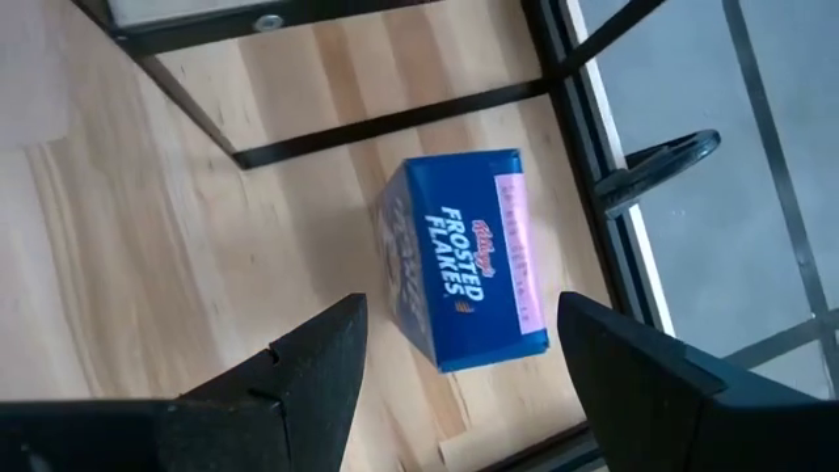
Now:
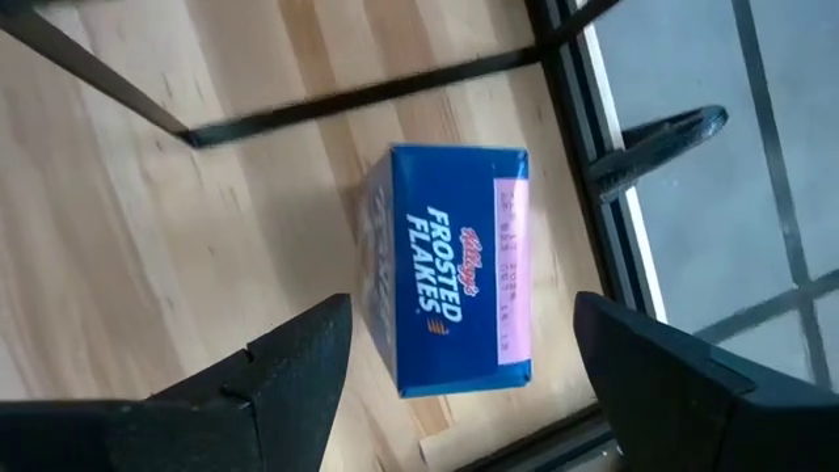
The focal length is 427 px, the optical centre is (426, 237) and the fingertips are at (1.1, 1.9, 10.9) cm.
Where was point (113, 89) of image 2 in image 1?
[194, 113]
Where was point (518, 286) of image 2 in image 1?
[528, 264]
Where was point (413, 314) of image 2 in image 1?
[442, 298]
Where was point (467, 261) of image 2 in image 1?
[481, 248]
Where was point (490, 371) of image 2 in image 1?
[515, 341]
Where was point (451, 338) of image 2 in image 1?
[476, 315]
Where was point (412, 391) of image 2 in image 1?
[448, 365]
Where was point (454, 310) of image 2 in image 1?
[476, 290]
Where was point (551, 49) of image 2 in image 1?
[557, 81]
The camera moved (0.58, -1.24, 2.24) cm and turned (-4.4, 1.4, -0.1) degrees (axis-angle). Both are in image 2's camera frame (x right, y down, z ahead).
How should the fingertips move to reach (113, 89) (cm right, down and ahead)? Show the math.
Match in image 1: (194, 113)
Lens distortion: small
With the camera's turn undone = (194, 113) rotated by (4.4, -1.4, 0.1) degrees = (174, 74)
Disparity in x = 174 - 113 = 61 px
Pixels from centre = 174 - 426 = -252 px
Depth = (focal length · move right - pixels from centre · move ahead) / disparity = (427 · 0.58 - (-252) · 2.24) / 61 = (247.66 - (-564.48)) / 61 = 812.14 / 61 = 13.3 cm
Right of the camera ≈ -9.9 cm
Down from the camera ≈ -4.7 cm
From the fingertips = (right, down, depth) - fingertips = (-9.9, -4.7, 13.3) - (1.1, 1.9, 10.9) = (-11.0, -6.6, 2.4) cm
If I closed now, would that point be between the fingertips? no
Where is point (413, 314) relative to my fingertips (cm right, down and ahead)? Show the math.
Match in image 1: (442, 298)
Lens distortion: small
With the camera's turn undone = (442, 298) rotated by (4.4, -1.4, 0.1) degrees = (431, 265)
Disparity in y = 265 - 314 = -49 px
Pixels from centre = 265 - 237 = 28 px
Depth = (focal length · move down - pixels from centre · move ahead) / disparity = (427 · (-1.24) - 28 · 2.24) / (-49) = (-529.48 - 62.72) / (-49) = -592.2 / (-49) = 12.1 cm
Right of the camera = (x - centre x) · depth / focal length = (413 - 426) · 12.1 / 427 = -0.4 cm
Down from the camera = (y - centre y) · depth / focal length = (314 - 237) · 12.1 / 427 = 2.2 cm
From the fingertips = (right, down, depth) - fingertips = (-0.4, 2.2, 12.1) - (1.1, 1.9, 10.9) = (-1.5, 0.3, 1.2) cm
If I closed now, would that point be between the fingertips? maybe
